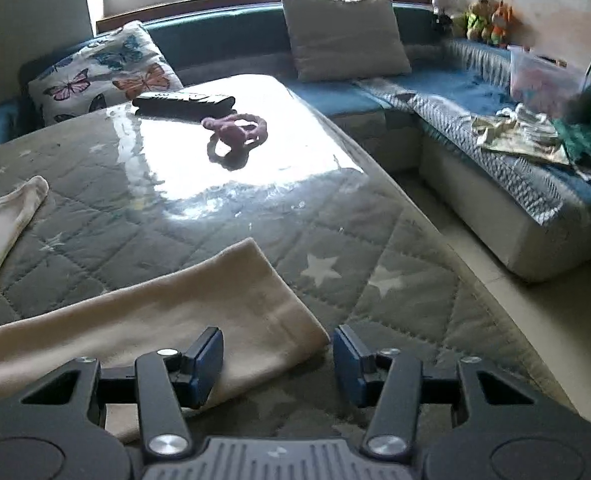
### need distance the blue corner sofa seen at (453, 135) to the butterfly pillow seen at (102, 74)
A: 750 millimeters B: 405 millimeters C: 1387 millimeters D: 2566 millimeters
C

### Estimate depth: the pink toy seen at (235, 130).
A: 332 millimeters B: 644 millimeters
A

### Looking at this photo, what's the depth of the butterfly pillow seen at (102, 74)?
A: 566 millimeters B: 1290 millimeters C: 854 millimeters D: 375 millimeters
B

### Is the black remote seen at (183, 103) set back farther from the camera than the sleeve seen at (157, 330)?
A: No B: Yes
B

### The blue corner sofa seen at (453, 135) — depth?
A: 767 millimeters B: 1174 millimeters C: 501 millimeters D: 1797 millimeters
B

### what is the distance from camera to the point at (217, 166) minus the distance to the point at (450, 319)
A: 74 millimeters B: 40 millimeters C: 138 millimeters
C

